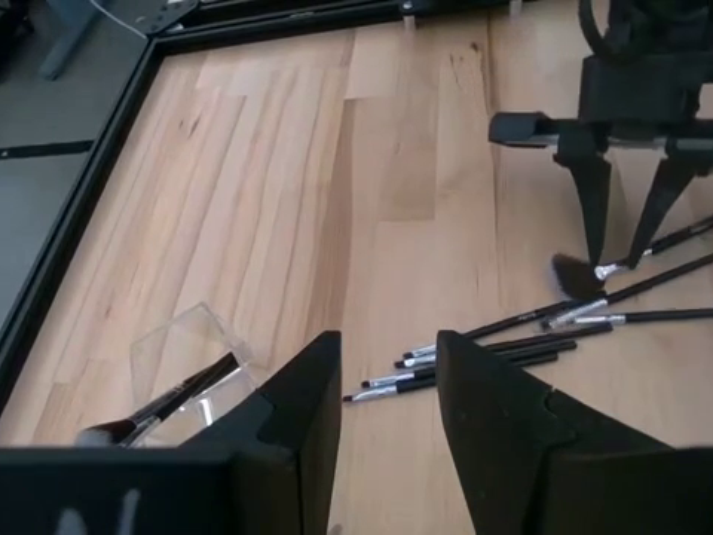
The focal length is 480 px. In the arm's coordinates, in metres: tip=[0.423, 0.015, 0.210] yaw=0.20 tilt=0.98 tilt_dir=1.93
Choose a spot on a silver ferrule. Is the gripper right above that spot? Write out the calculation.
Silver ferrule: pixel (566, 318)
Where the gripper would land: (451, 511)
Error right in the image ≈ 0.089 m
Error up in the image ≈ 0.112 m
Image right, in the arm's axes = (cos(yaw), sin(yaw)) = (cos(0.20), sin(0.20)) = (0.980, 0.199)
Image up, in the arm's axes = (-sin(yaw), cos(yaw)) = (-0.199, 0.980)
Move = error right × image right + error up × image up = 0.089 × (0.980, 0.199) + 0.112 × (-0.199, 0.980) = (0.065, 0.127) m
New position = tip + move = (0.423, 0.015) + (0.065, 0.127) = (0.488, 0.142) m
Distance to move = √(0.065² + 0.127²) = 0.143 m
Lined up (within 0.02 m)? 0.143 ≥ 0.02, so no
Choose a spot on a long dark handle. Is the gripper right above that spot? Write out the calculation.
Long dark handle: pixel (707, 223)
Where the gripper would land: (451, 511)
Error right in the image ≈ 0.195 m
Error up in the image ≈ 0.170 m
Image right, in the arm's axes = (cos(yaw), sin(yaw)) = (cos(0.20), sin(0.20)) = (0.980, 0.199)
Image up, in the arm's axes = (-sin(yaw), cos(yaw)) = (-0.199, 0.980)
Move = error right × image right + error up × image up = 0.195 × (0.980, 0.199) + 0.170 × (-0.199, 0.980) = (0.157, 0.205) m
New position = tip + move = (0.423, 0.015) + (0.157, 0.205) = (0.580, 0.220) m
Distance to move = √(0.157² + 0.205²) = 0.258 m
Lined up (within 0.02 m)? 0.258 ≥ 0.02, so no
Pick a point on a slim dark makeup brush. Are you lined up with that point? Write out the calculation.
Slim dark makeup brush: pixel (583, 277)
Where the gripper would land: (451, 511)
Error right in the image ≈ 0.106 m
Error up in the image ≈ 0.140 m
Image right, in the arm's axes = (cos(yaw), sin(yaw)) = (cos(0.20), sin(0.20)) = (0.980, 0.199)
Image up, in the arm's axes = (-sin(yaw), cos(yaw)) = (-0.199, 0.980)
Move = error right × image right + error up × image up = 0.106 × (0.980, 0.199) + 0.140 × (-0.199, 0.980) = (0.076, 0.158) m
New position = tip + move = (0.423, 0.015) + (0.076, 0.158) = (0.499, 0.173) m
Distance to move = √(0.076² + 0.158²) = 0.175 m
Lined up (within 0.02 m)? 0.175 ≥ 0.02, so no
